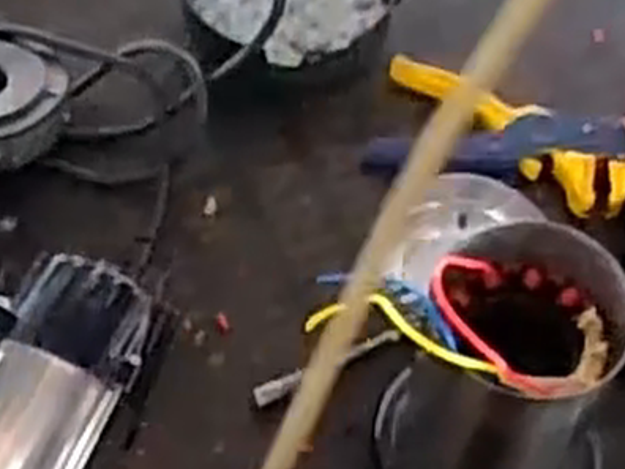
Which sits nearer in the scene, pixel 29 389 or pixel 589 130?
pixel 29 389

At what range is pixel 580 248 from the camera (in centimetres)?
59.0

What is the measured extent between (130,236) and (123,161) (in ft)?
0.212

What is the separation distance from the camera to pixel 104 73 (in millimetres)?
805

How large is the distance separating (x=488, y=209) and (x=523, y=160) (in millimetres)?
47

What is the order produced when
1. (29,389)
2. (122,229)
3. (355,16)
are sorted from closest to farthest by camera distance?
(29,389), (122,229), (355,16)

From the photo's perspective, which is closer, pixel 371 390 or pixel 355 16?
pixel 371 390

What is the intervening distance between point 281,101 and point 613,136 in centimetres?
21.3

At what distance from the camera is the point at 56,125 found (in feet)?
2.542

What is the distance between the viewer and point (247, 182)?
31.33 inches

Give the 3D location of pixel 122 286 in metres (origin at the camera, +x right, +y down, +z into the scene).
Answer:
(-0.099, 0.027, 0.649)

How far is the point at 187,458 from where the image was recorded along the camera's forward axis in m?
0.689

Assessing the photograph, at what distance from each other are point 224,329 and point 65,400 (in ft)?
0.440

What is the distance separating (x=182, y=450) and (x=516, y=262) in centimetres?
21.7

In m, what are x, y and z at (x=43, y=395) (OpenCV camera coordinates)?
(-0.136, 0.081, 0.628)

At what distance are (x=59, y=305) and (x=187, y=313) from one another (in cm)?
11.1

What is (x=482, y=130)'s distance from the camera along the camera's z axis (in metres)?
0.826

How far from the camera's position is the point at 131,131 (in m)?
0.804

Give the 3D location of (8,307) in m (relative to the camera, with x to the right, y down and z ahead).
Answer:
(-0.156, 0.037, 0.638)

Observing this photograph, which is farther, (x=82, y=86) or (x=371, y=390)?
(x=82, y=86)

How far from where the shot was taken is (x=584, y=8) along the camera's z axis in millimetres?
870

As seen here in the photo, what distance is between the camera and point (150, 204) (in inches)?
30.33

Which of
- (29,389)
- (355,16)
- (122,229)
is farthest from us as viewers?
(355,16)
